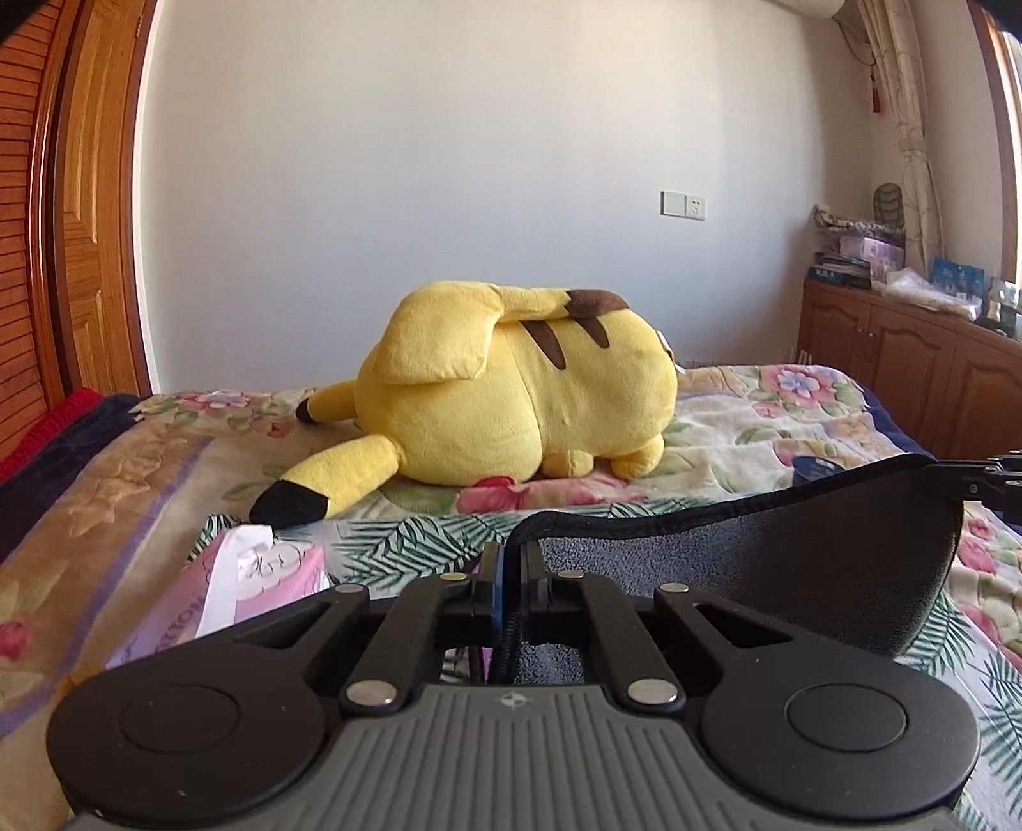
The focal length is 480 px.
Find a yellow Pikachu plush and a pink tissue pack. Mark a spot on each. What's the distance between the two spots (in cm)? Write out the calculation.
Yellow Pikachu plush: at (524, 397), depth ≈ 50.3 cm
Pink tissue pack: at (250, 582), depth ≈ 23.3 cm
Difference across the image ≈ 20.6 cm
Depth difference = 50.3 - 23.3 = 27.0 cm
Total distance = sqrt(difference across the image^2 + depth difference^2) = sqrt(20.6^2 + 27.0^2) = 34.0 cm
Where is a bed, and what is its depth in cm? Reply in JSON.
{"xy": [798, 440], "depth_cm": 63.7}
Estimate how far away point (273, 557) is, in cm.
26.7
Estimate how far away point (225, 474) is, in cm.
47.9
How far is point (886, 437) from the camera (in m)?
0.670
